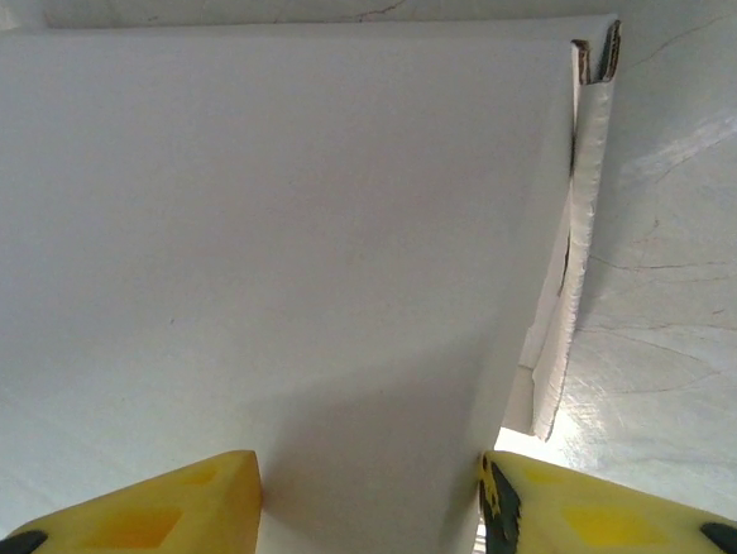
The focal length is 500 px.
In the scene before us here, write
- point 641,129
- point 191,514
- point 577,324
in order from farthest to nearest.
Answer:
point 577,324, point 641,129, point 191,514

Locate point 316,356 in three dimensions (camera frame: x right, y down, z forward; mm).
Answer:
(-10, 16, 99)

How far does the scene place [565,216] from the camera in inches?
4.81

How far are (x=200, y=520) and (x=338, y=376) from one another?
3.8 cm

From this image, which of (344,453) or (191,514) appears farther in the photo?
(344,453)

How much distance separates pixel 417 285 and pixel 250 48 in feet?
0.236

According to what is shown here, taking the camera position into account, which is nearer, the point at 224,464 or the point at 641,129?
the point at 224,464

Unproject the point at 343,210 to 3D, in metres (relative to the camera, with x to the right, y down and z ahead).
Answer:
(-0.005, -0.014, 0.102)

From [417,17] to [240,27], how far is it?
2.03 inches

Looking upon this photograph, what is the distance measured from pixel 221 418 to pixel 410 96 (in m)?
0.078

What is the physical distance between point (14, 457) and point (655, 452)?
0.741 ft

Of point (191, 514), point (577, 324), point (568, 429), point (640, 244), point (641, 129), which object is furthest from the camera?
point (568, 429)

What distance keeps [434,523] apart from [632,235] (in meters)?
0.094

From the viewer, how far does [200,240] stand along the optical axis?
0.378ft

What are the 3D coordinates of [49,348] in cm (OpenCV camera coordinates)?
(-8.5, 1.9, 13.0)

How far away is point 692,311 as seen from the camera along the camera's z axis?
0.469 feet

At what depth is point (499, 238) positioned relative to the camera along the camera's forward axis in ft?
0.295

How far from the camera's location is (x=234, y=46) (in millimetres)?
122

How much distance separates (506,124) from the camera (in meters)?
0.092

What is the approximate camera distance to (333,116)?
0.106 meters

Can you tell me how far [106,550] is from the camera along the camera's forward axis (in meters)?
0.059

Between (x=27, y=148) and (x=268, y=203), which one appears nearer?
(x=268, y=203)

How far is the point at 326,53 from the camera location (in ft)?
0.361
